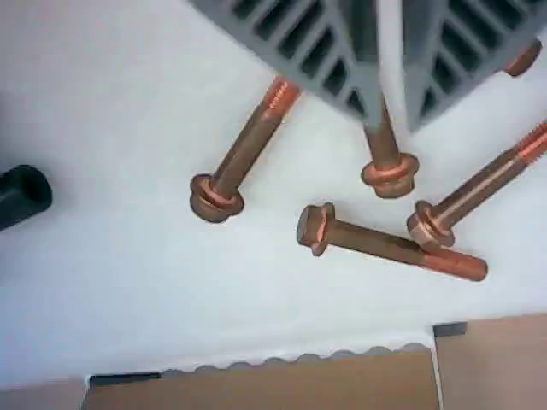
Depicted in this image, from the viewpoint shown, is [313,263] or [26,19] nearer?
[26,19]

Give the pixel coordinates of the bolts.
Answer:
(244, 154)

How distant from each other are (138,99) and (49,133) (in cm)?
4.2

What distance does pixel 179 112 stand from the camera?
0.472 ft

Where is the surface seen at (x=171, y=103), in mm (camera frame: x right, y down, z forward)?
(-34, -35, 142)

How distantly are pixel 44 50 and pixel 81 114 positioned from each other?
0.080 feet

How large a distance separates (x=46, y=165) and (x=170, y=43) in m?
0.079

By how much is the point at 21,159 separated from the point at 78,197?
1.05 inches

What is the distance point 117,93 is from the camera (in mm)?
142

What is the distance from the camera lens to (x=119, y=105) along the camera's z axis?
144 millimetres

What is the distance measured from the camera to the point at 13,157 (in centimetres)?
16.3

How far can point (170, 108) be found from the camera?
143mm

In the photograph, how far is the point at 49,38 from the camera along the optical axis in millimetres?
132

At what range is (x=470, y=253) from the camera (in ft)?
0.563

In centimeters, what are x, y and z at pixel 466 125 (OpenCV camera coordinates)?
(7.1, -2.6, 13.7)

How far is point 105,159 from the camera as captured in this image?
160 mm

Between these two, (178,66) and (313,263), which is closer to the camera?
(178,66)
